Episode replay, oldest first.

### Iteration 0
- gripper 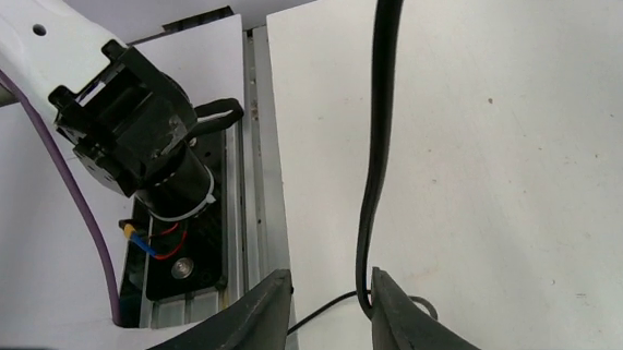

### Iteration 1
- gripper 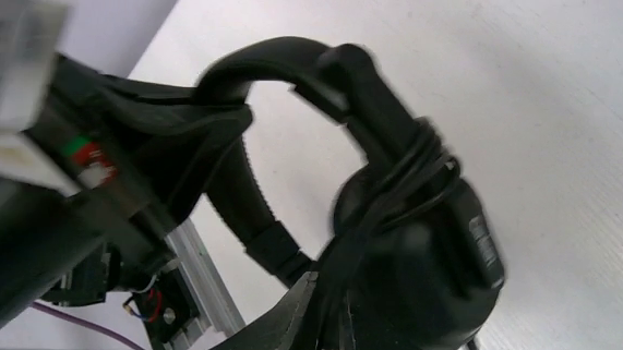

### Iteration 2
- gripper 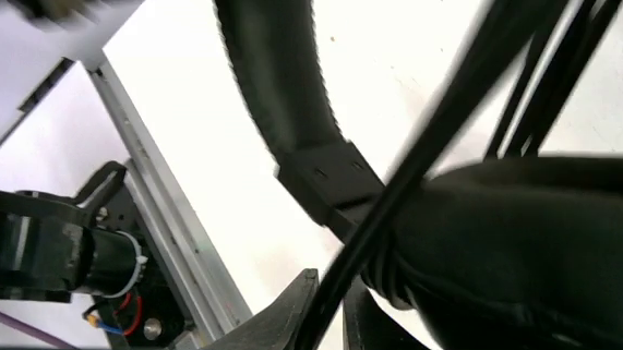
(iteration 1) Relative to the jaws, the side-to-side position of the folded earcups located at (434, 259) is 1.6 inches right.
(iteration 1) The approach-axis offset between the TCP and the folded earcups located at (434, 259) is 0.8 inches.
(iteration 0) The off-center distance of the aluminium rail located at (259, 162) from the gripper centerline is 3.3 inches left.
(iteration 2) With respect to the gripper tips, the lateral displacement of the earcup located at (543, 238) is 1.6 inches right.
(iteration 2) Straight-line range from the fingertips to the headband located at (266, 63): 2.9 inches.
